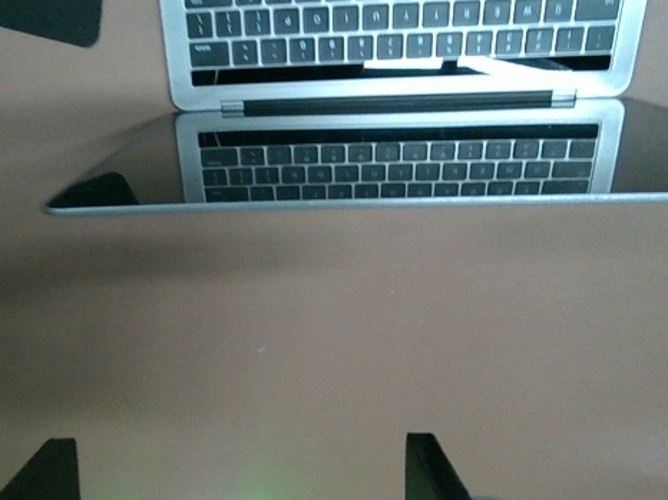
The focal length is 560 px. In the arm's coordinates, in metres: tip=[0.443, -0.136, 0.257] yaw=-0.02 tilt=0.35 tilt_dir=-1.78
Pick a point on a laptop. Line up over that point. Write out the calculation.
Laptop: at (420, 45)
Spot straight below the gripper: (289, 172)
Offset right in the image ~ 0.085 m
Offset up in the image ~ 0.087 m
Image right, in the arm's axes = (cos(yaw), sin(yaw)) = (cos(-0.02), sin(-0.02)) = (1.000, -0.020)
Image up, in the arm's axes = (-sin(yaw), cos(yaw)) = (0.020, 1.000)
Move = offset right * image right + offset up * image up = 0.085 * (1.000, -0.020) + 0.087 * (0.020, 1.000) = (0.087, 0.085) m
Target = tip + move = (0.443, -0.136) + (0.087, 0.085) = (0.530, -0.051) m
Length of the move = sqrt(0.087**2 + 0.085**2) = 0.122 m
Already lined up (within 0.02 m)? 0.122 >= 0.02, so no
